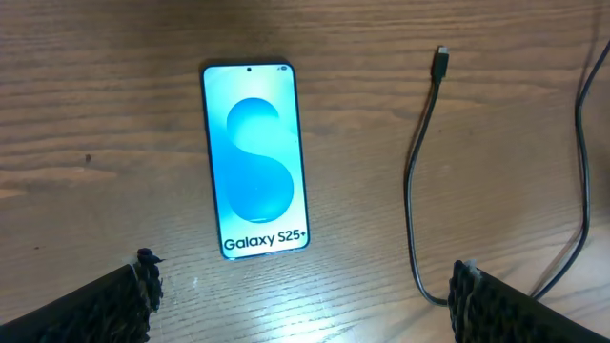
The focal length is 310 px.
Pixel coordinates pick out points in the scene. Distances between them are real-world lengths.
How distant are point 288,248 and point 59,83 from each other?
212mm

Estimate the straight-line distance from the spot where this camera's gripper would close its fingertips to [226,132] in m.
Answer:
0.175

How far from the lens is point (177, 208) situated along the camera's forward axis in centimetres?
24.7

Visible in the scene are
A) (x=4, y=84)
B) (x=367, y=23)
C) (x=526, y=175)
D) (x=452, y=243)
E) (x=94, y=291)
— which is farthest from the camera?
(x=526, y=175)

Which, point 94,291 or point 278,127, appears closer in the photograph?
point 94,291

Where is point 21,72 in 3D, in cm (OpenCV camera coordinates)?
(-20.2, -7.0, 21.6)

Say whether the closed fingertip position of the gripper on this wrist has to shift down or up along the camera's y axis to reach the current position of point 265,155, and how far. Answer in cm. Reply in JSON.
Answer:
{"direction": "up", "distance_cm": 4.7}

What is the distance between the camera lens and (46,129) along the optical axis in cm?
22.2

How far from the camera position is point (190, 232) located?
0.821 ft

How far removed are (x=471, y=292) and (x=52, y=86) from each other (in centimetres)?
28.4

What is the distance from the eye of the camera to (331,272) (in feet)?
0.928

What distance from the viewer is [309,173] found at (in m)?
0.273

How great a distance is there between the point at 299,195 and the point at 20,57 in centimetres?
22.4

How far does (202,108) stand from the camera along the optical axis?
0.813 feet

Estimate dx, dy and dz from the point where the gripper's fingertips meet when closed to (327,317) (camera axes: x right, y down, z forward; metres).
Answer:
(0.019, 0.101, 0.189)

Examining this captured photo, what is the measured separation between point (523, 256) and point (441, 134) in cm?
17.1

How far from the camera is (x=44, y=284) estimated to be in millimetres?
227

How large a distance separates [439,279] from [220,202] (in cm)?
23.0

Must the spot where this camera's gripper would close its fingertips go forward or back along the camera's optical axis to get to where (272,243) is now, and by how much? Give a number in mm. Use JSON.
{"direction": "forward", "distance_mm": 164}

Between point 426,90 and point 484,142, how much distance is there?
86mm

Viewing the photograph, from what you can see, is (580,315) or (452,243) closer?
(452,243)

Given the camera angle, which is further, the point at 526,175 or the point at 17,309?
the point at 526,175

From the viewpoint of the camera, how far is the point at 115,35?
9.04 inches

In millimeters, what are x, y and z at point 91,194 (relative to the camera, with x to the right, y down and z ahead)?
(-163, 17, 231)

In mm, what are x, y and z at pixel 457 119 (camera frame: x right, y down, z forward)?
(149, -52, 309)

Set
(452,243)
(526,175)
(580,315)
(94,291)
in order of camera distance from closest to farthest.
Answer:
(94,291), (452,243), (526,175), (580,315)

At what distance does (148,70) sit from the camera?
0.236 meters
